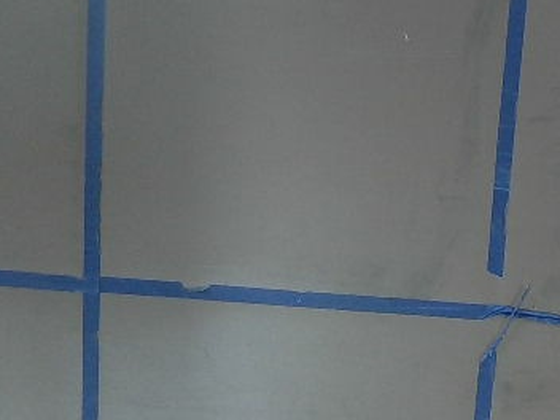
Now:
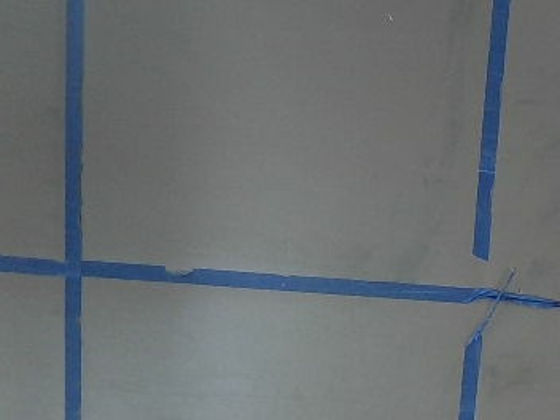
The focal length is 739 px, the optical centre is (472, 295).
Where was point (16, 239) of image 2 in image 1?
[36, 255]
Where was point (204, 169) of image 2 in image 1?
[221, 186]
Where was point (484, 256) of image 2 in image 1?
[498, 273]
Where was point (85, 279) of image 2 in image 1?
[103, 295]
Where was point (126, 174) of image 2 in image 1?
[144, 191]
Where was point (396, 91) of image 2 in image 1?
[412, 109]
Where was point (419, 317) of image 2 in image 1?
[433, 333]
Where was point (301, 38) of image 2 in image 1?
[318, 57]
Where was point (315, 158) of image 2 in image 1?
[331, 175]
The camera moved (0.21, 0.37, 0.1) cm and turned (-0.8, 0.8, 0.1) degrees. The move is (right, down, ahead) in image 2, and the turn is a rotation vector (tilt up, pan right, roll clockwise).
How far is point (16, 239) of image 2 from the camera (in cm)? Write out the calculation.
Same point in image 1: (36, 255)
Lens distortion: small
Corrected for the turn = (36, 255) rotated by (0.8, -0.8, -0.1) degrees = (22, 245)
Parallax in x = 22 - 16 = 6 px, too small to triangulate
Estimated depth: about 43.9 cm
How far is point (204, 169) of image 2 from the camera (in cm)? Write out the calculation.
Same point in image 1: (221, 186)
Lens distortion: small
Corrected for the turn = (221, 186) rotated by (0.8, -0.8, -0.1) degrees = (209, 175)
Parallax in y = 175 - 169 = 6 px, too small to triangulate
Estimated depth: about 43.8 cm
